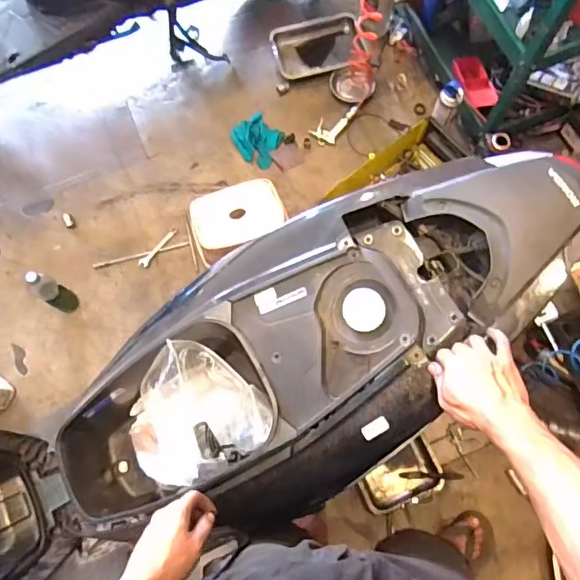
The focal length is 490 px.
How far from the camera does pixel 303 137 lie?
5.489 feet

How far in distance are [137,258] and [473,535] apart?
1257 mm

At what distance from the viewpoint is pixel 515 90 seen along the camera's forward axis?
4.460 feet

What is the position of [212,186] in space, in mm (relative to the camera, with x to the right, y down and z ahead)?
(-263, -352, 1657)

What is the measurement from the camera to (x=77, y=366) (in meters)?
1.507

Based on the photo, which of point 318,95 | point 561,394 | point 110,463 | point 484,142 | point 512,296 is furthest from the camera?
point 318,95

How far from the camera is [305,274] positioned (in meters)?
0.694

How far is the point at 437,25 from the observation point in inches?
68.01

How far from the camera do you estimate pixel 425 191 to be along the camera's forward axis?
0.682m

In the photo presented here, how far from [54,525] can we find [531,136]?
1782 mm

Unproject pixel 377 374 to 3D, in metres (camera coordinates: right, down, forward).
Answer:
(0.115, 0.110, 0.642)

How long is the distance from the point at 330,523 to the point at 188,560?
931mm

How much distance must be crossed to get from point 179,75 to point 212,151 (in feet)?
1.112

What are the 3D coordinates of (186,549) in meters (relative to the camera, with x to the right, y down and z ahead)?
(-0.116, 0.291, 0.549)

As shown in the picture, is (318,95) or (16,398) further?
(318,95)

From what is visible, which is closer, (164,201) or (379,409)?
(379,409)

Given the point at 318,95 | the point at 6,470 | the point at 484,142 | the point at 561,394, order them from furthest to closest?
the point at 318,95, the point at 484,142, the point at 561,394, the point at 6,470

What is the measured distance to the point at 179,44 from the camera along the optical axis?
1792mm

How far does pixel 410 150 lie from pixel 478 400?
1291mm

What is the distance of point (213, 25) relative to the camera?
1869mm

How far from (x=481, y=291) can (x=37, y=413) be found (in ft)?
4.411

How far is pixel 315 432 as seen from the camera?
0.660 m

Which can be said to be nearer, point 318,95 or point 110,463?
point 110,463
